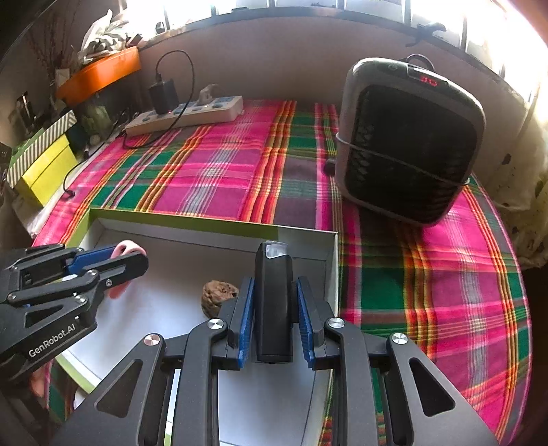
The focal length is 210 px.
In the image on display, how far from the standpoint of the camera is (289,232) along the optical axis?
13.2cm

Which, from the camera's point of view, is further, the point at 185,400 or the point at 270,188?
the point at 270,188

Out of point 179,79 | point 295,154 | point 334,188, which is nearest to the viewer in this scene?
point 334,188

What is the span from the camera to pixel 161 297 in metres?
0.14

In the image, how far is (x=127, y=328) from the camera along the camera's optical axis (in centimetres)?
12.4

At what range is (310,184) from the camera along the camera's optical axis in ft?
0.69

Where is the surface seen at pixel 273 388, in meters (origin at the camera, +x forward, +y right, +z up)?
(0.102, 0.001, -0.097)

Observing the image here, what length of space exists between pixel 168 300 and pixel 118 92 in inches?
22.23

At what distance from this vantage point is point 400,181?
5.41 inches

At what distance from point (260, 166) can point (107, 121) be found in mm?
479

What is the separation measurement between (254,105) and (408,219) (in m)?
0.35

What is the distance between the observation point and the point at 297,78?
0.36 meters

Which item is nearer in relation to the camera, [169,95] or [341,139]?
[341,139]

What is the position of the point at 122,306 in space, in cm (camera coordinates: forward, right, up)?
(13.5, -12.5, -6.4)

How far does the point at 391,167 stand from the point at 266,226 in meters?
0.10

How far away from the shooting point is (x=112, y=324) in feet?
0.41

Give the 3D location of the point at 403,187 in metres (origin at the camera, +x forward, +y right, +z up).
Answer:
(0.139, 0.102, 0.033)

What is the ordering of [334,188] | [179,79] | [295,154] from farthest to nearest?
[179,79], [295,154], [334,188]

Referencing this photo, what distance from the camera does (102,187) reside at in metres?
0.24

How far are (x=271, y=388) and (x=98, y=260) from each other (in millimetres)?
148

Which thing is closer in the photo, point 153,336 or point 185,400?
point 185,400

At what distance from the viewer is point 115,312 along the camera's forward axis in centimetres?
13.1

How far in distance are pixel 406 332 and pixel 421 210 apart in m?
0.10
